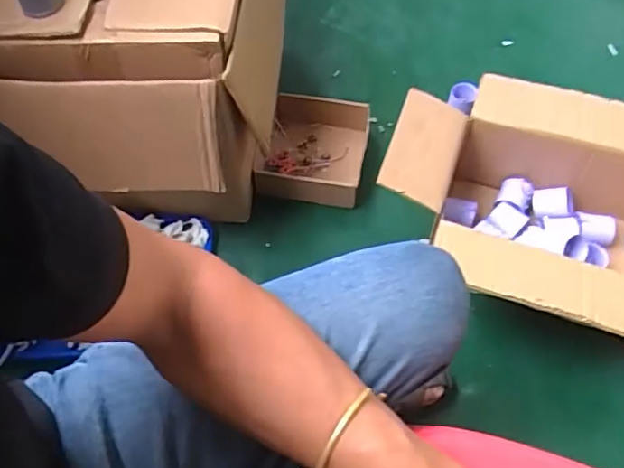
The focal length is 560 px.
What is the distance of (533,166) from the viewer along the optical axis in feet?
3.103

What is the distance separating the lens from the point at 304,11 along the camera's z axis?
4.623ft

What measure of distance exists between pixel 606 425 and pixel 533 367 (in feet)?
0.402

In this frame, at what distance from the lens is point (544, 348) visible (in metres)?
0.881

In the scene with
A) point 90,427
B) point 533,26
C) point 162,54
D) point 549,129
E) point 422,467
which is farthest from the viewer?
point 533,26

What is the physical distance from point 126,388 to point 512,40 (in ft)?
3.614

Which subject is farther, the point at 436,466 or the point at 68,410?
the point at 68,410

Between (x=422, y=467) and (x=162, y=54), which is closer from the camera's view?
(x=422, y=467)

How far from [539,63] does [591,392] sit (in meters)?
0.686

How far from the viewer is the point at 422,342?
404 mm

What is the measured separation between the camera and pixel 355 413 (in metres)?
0.343

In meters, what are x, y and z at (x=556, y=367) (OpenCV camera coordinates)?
(0.370, 0.201, 0.872)

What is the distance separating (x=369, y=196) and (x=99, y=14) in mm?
522

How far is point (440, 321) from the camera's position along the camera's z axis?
0.406m

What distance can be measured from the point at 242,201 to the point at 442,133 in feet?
1.168

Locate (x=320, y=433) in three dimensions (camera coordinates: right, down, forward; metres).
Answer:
(0.005, 0.117, 0.337)

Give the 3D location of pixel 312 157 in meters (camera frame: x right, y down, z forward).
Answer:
(-0.001, -0.146, 1.069)

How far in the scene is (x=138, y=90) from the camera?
0.704 m

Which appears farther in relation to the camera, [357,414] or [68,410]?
[68,410]

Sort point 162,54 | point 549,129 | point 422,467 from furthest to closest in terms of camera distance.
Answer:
point 549,129 → point 162,54 → point 422,467

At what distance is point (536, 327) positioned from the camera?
2.928ft

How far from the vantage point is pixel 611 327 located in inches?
27.52

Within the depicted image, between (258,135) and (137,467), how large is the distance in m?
0.533
